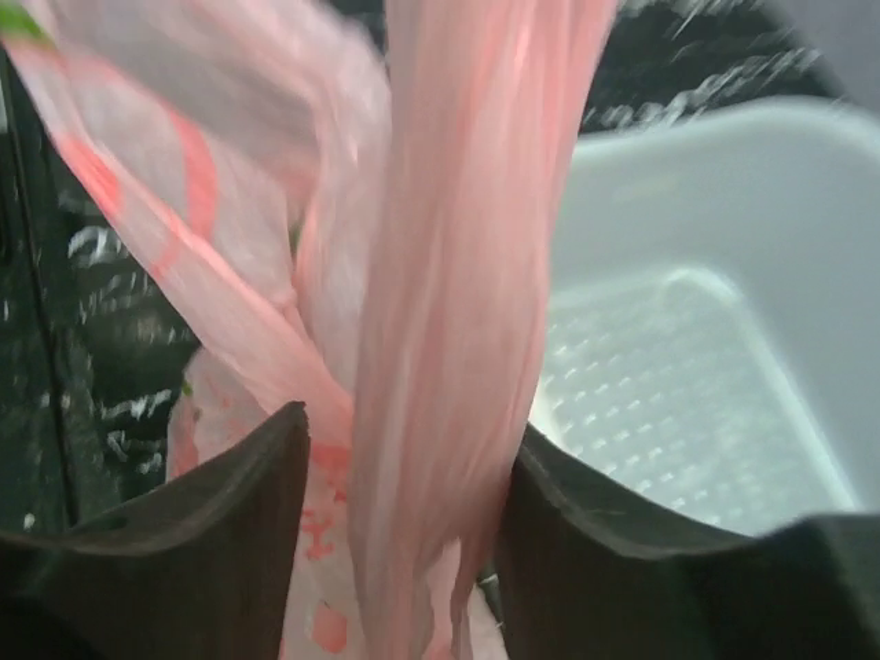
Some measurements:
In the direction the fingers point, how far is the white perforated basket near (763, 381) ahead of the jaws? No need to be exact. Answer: 17 cm.
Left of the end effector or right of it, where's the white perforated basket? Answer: Right.
